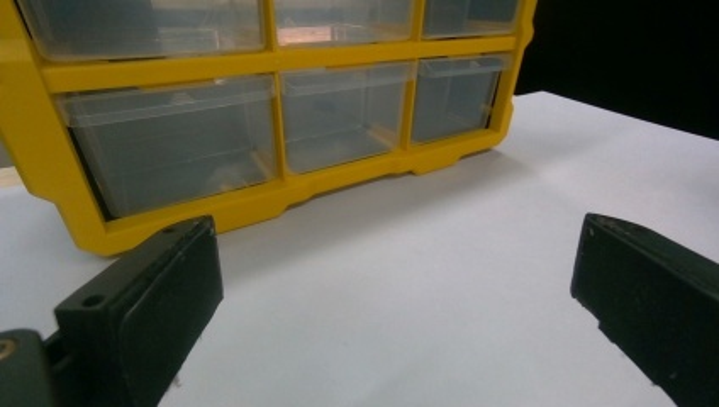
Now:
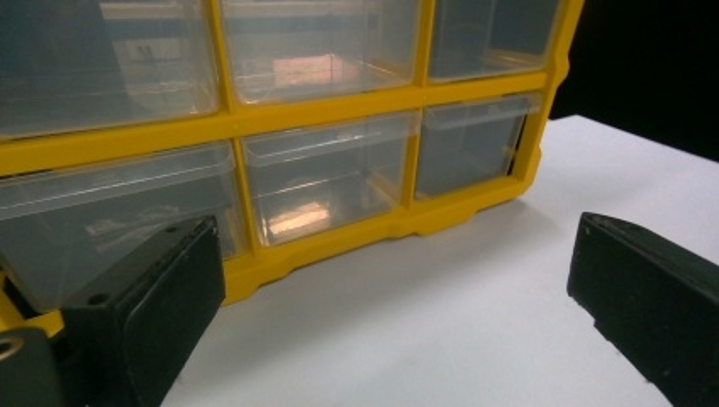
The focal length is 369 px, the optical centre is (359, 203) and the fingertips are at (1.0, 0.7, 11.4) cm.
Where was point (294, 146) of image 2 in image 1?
[320, 82]
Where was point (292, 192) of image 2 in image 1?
[307, 140]
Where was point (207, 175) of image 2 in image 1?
[253, 100]
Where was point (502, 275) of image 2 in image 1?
[485, 199]
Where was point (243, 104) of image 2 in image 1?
[281, 46]
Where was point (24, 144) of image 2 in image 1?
[115, 65]
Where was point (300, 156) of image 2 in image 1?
[325, 90]
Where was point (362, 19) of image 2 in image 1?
out of view
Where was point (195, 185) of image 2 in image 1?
[240, 113]
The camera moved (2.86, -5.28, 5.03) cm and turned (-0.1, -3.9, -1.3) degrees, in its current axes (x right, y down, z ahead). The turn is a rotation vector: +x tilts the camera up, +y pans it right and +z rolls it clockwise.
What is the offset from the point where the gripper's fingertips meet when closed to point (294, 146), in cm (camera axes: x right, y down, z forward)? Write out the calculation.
Same point in image 1: (320, 82)
Lens distortion: small
Corrected for the turn = (320, 82) rotated by (0.1, 3.9, 1.3) degrees = (348, 81)
Shift in y = 81 - 146 = -65 px
Pixels from centre = 81 - 203 = -122 px
Depth = (focal length * move down - pixels from centre * move ahead) / shift = (369 * (-5.28) - (-122) * 5.03) / (-65) = (-1948.32 - (-613.66)) / (-65) = -1334.66 / (-65) = 20.5 cm
Right of the camera = (x - centre x) * depth / focal length = (294 - 359) * 20.5 / 369 = -3.6 cm
Down from the camera = (y - centre y) * depth / focal length = (146 - 203) * 20.5 / 369 = -3.2 cm
From the fingertips = (right, down, depth) - fingertips = (-3.6, -3.2, 20.5) - (1.0, 0.7, 11.4) = (-4.6, -3.9, 9.1) cm
Between the fingers? no
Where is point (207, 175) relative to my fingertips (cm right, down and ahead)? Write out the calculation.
Same point in image 1: (253, 100)
Lens distortion: small
Corrected for the turn = (253, 100) rotated by (0.1, 3.9, 1.3) degrees = (282, 99)
Shift in y = 99 - 175 = -76 px
Pixels from centre = 99 - 203 = -104 px
Depth = (focal length * move down - pixels from centre * move ahead) / shift = (369 * (-5.28) - (-104) * 5.03) / (-76) = (-1948.32 - (-523.12)) / (-76) = -1425.2 / (-76) = 18.8 cm
Right of the camera = (x - centre x) * depth / focal length = (207 - 359) * 18.8 / 369 = -7.7 cm
Down from the camera = (y - centre y) * depth / focal length = (175 - 203) * 18.8 / 369 = -1.4 cm
From the fingertips = (right, down, depth) - fingertips = (-7.7, -1.4, 18.8) - (1.0, 0.7, 11.4) = (-8.7, -2.1, 7.4) cm
Between the fingers? no
